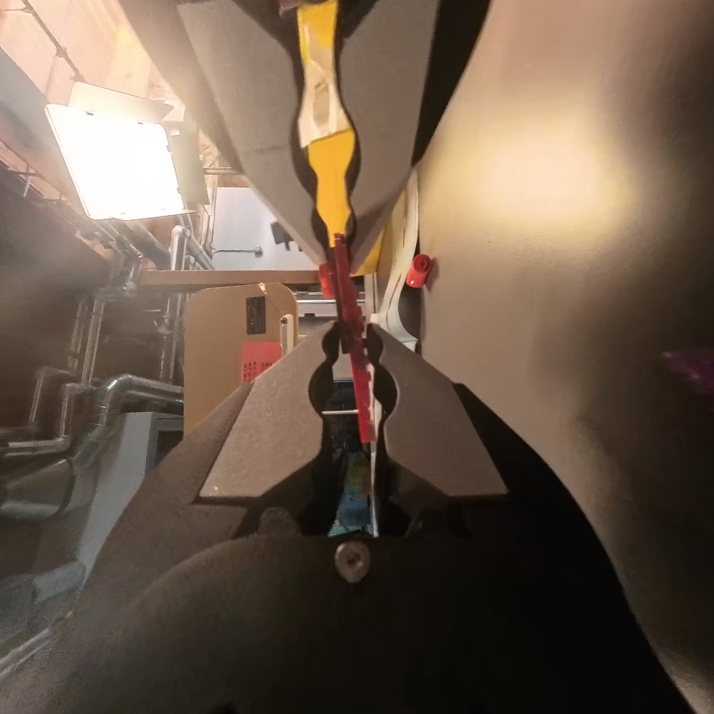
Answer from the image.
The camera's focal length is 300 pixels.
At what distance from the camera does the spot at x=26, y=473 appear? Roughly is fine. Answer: 207 centimetres
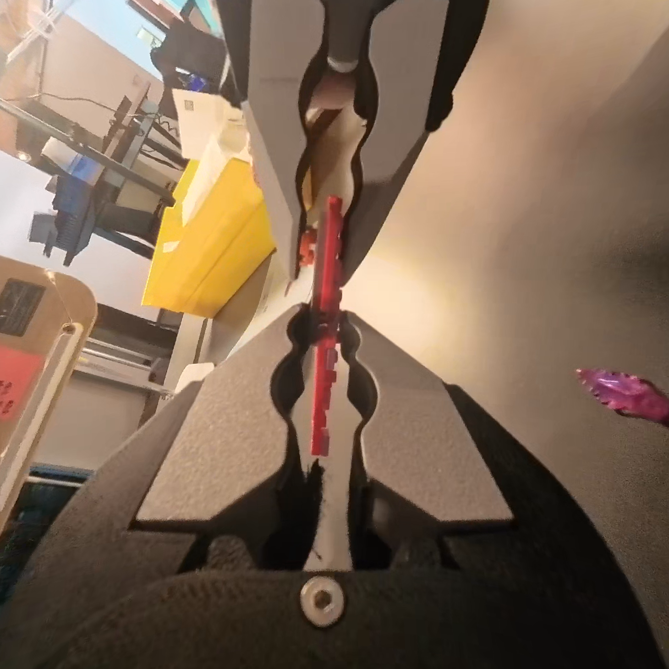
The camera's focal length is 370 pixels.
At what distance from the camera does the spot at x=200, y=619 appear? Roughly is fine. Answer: 5 centimetres
